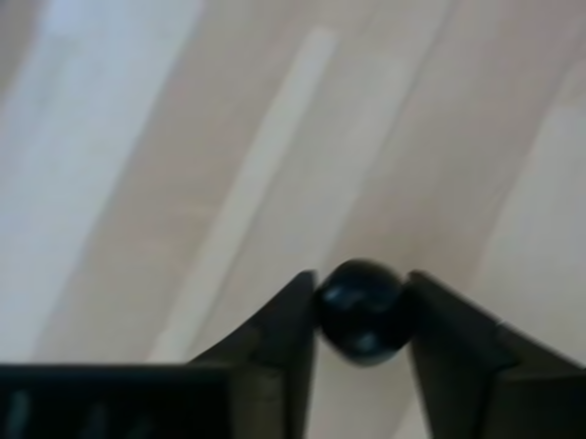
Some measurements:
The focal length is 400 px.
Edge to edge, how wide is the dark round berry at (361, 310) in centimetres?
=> 2.3 centimetres
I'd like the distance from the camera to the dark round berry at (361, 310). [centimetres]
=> 8.7 centimetres
